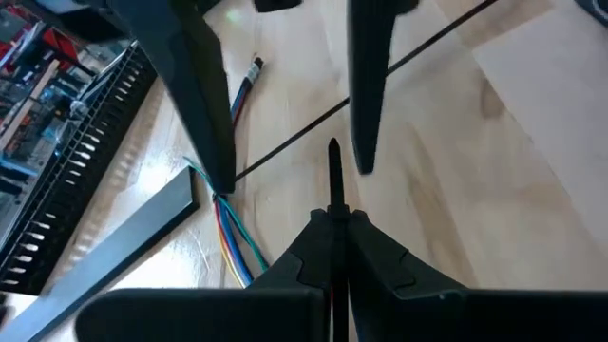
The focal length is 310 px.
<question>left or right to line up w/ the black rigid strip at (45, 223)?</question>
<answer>left</answer>
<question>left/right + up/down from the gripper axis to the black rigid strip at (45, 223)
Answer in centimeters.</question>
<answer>left by 34.6 cm / down by 13.7 cm</answer>
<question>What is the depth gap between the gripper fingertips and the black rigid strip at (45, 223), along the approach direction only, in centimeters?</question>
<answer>24.7 cm</answer>
